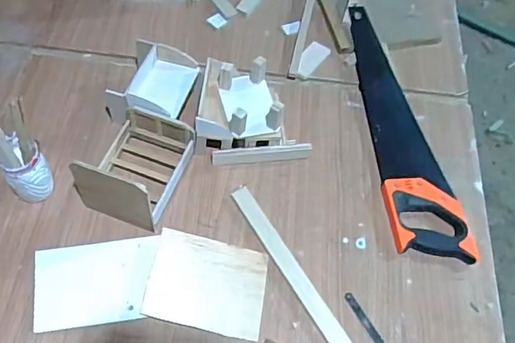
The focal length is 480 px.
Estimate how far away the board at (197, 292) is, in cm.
69.4
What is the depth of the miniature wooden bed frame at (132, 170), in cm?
73.6
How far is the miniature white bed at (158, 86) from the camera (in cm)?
81.5
